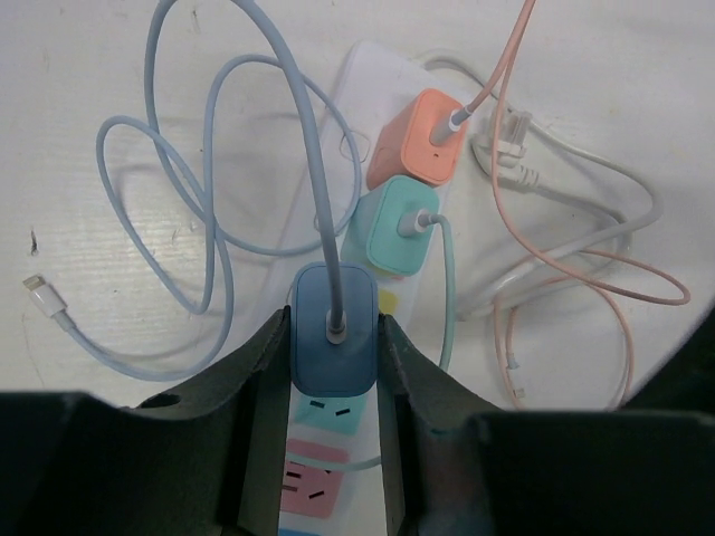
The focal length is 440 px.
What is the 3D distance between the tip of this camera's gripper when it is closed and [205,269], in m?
0.11

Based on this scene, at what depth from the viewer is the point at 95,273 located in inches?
8.51

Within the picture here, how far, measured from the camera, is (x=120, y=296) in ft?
0.72

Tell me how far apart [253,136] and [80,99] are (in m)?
0.09

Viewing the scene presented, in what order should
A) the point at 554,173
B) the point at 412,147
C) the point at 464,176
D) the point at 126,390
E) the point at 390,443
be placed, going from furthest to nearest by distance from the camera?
the point at 554,173, the point at 464,176, the point at 126,390, the point at 412,147, the point at 390,443

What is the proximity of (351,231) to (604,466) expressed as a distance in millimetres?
193

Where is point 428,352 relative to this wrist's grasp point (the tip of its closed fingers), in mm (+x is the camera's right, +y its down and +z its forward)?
(51, 33, 123)

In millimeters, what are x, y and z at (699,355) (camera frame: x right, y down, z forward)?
(112, 28, 140)

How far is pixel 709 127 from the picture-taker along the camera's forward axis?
1.188 ft

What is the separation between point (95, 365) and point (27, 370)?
29mm

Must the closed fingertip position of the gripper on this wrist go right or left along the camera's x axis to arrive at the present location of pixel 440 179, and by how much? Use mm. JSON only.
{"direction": "right", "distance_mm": 44}

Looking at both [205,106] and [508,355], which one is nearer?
[205,106]

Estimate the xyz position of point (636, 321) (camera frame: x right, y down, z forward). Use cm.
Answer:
(21.2, 3.8, 32.7)

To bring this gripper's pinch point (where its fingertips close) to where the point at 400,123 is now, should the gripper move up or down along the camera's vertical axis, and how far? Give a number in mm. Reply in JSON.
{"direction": "up", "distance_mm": 89}

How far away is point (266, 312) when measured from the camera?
242 millimetres

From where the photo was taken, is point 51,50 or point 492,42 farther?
point 492,42

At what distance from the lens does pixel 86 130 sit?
0.22 m

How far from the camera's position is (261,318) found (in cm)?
24.1

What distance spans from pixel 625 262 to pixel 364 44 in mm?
246

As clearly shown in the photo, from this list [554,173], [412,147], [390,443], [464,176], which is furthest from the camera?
[554,173]

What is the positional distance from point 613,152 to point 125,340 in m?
0.35

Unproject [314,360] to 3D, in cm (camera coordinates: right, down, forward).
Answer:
(-0.9, 2.0, 10.0)

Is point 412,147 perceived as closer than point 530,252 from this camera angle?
Yes

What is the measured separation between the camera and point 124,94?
22.3 centimetres

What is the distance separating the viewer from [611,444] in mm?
34

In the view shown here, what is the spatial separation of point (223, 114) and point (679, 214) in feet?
1.15

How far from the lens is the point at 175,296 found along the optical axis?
227 mm
